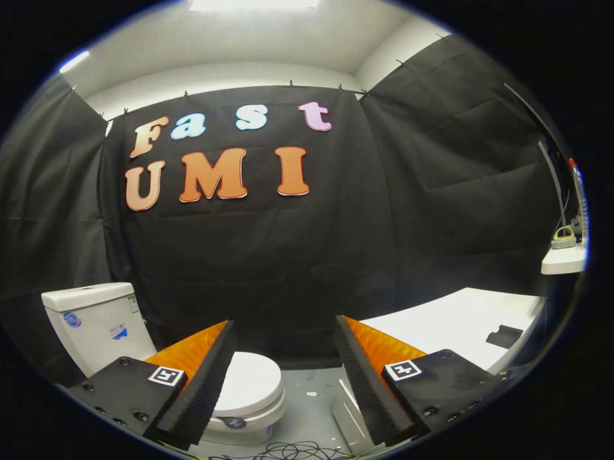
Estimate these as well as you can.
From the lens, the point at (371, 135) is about 123.8 centimetres away.
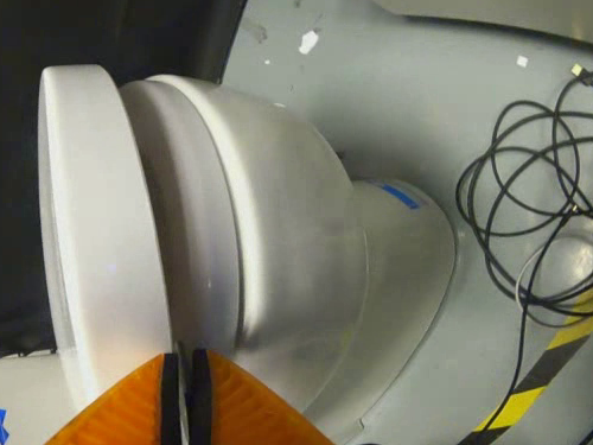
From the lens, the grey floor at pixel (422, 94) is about 51.5 centimetres away.
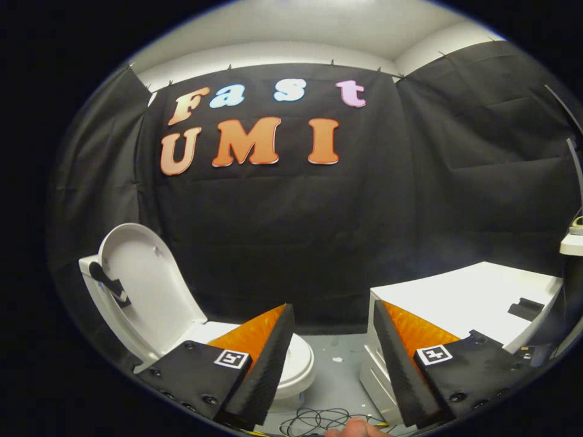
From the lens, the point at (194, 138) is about 115.2 centimetres away.
